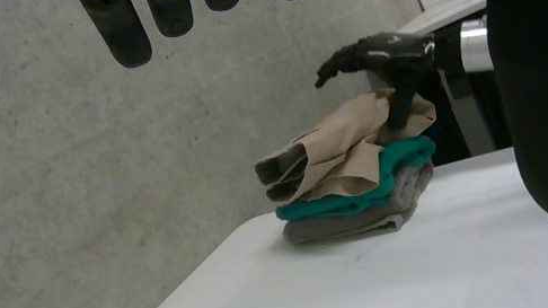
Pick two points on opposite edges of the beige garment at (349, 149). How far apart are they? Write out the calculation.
Actual size ≈ 10.8 cm
Edges: (327, 116), (375, 187)
Size in the image = √((375 - 327)² + (187 - 116)²) = 86 px
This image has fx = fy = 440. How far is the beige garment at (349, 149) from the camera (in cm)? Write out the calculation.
Depth = focal length × actual size / size in the image = 440 × 10.8 / 86 = 55.3 cm
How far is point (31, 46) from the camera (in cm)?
70.3
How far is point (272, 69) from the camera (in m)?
1.226
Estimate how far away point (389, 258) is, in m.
0.534
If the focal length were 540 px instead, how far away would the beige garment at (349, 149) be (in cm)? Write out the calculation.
Depth = focal length × actual size / size in the image = 540 × 10.8 / 86 = 67.8 cm
